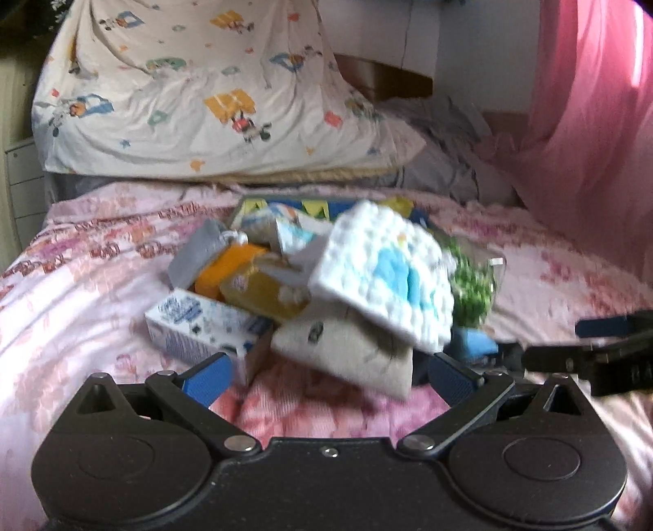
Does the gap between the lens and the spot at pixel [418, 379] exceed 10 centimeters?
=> yes
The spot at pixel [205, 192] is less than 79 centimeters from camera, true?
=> yes
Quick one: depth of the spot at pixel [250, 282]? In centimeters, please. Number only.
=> 28.9
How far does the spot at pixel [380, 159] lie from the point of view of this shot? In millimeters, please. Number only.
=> 699
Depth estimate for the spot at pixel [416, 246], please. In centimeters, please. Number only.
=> 26.2
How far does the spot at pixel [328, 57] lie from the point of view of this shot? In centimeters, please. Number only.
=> 80.3
